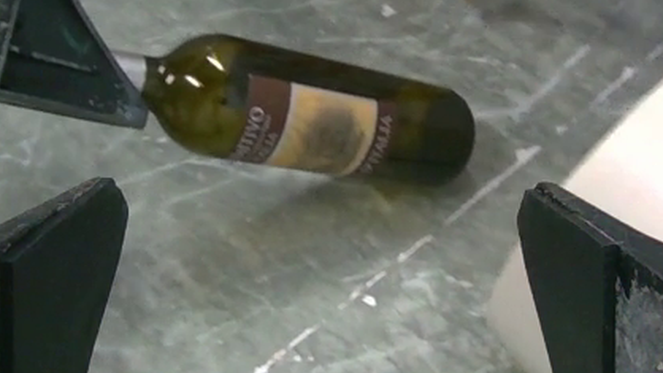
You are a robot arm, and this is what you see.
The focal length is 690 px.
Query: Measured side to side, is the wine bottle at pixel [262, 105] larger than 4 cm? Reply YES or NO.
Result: YES
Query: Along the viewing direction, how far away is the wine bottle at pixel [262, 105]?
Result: 37.1 cm
